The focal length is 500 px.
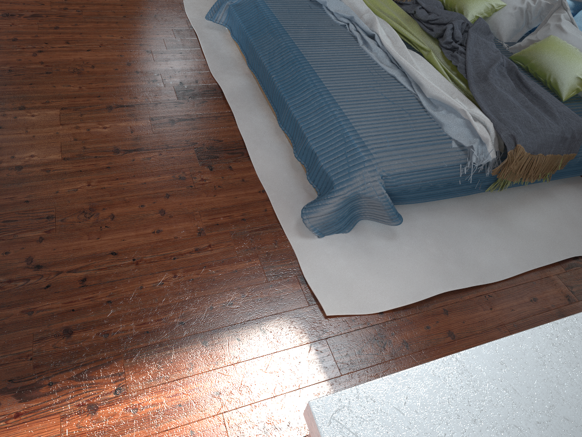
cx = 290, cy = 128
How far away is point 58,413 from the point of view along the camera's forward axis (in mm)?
1418

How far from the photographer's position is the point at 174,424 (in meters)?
1.45

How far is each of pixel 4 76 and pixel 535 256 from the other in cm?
274

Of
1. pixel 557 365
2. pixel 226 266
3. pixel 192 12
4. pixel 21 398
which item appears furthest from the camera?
pixel 192 12

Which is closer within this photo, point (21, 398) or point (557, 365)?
point (557, 365)

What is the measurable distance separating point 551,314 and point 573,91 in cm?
135

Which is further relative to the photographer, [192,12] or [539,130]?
[192,12]

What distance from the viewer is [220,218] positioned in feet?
6.86

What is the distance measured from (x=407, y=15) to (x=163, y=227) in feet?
6.88

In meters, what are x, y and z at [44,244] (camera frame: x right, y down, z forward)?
(-0.92, 0.43, 1.84)

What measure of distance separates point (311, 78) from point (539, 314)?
4.77 ft

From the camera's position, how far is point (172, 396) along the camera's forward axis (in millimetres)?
1507

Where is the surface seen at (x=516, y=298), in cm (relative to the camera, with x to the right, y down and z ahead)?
(92, 70, 204)

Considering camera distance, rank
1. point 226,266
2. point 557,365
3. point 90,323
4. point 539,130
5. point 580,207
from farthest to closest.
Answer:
point 580,207 > point 539,130 > point 226,266 > point 90,323 > point 557,365

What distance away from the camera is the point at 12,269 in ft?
5.71

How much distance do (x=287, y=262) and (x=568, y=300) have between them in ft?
3.91

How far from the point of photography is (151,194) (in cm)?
213

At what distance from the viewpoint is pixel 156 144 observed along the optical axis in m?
2.38

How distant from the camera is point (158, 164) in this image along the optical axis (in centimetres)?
228

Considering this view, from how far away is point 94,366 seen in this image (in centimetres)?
153

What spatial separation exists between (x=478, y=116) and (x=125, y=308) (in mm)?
1717

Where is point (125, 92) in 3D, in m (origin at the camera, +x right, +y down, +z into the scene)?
(-0.89, -0.19, 2.66)
